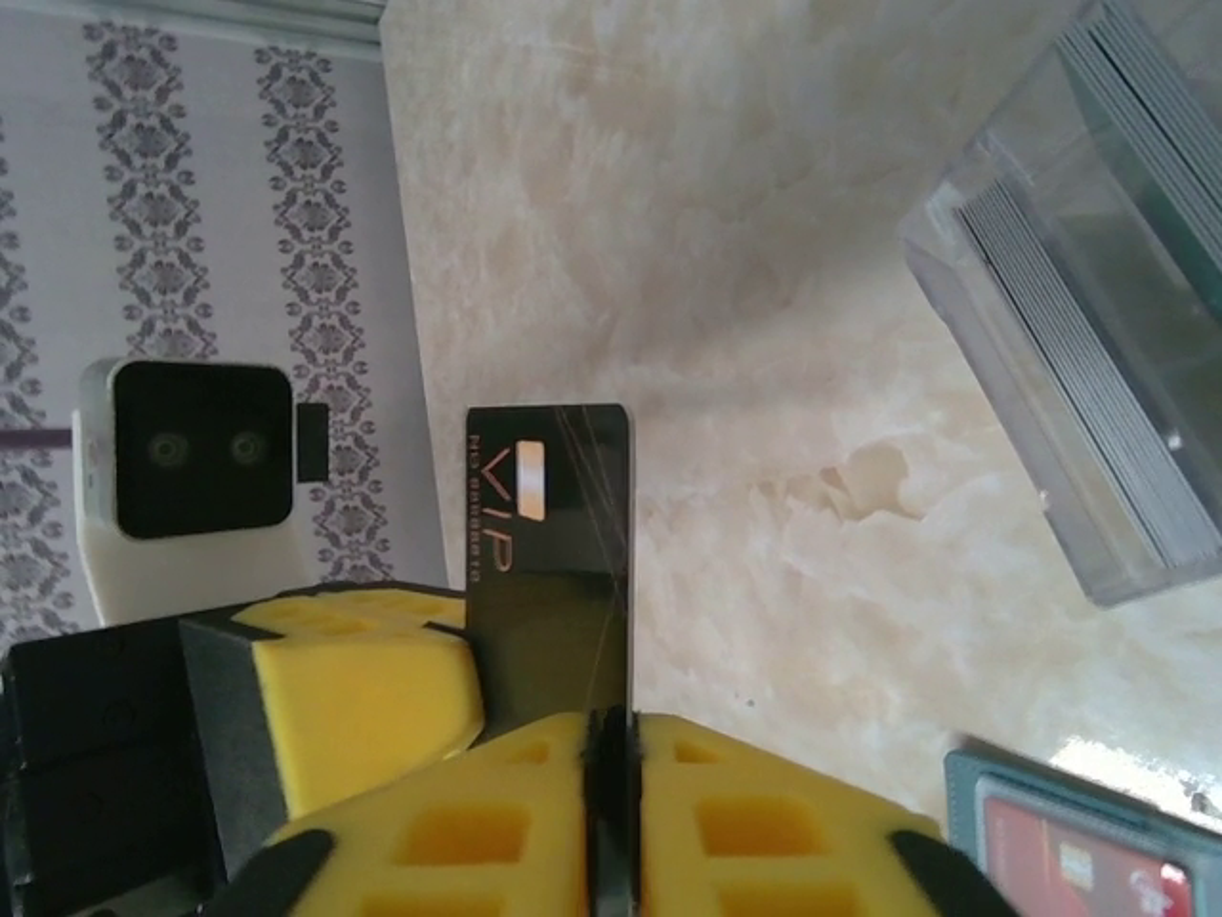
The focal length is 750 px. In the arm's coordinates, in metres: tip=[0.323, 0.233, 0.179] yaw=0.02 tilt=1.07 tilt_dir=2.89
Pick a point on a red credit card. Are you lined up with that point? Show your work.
Red credit card: pixel (1058, 870)
Going straight down, the gripper lands at: (1115, 580)
Offset right in the picture ≈ -0.024 m
Offset up in the picture ≈ -0.105 m
Picture right, in the arm's axes = (cos(yaw), sin(yaw)) = (cos(0.02), sin(0.02)) = (1.000, 0.020)
Picture up, in the arm's axes = (-sin(yaw), cos(yaw)) = (-0.020, 1.000)
Move = offset right × picture right + offset up × picture up = -0.024 × (1.000, 0.020) + (-0.105) × (-0.020, 1.000) = (-0.022, -0.105) m
New position = tip + move = (0.323, 0.233) + (-0.022, -0.105) = (0.301, 0.128) m
Length of the move = √((-0.022)² + (-0.105)²) = 0.107 m
Lined up (within 0.02 m)? 0.107 ≥ 0.02, so no
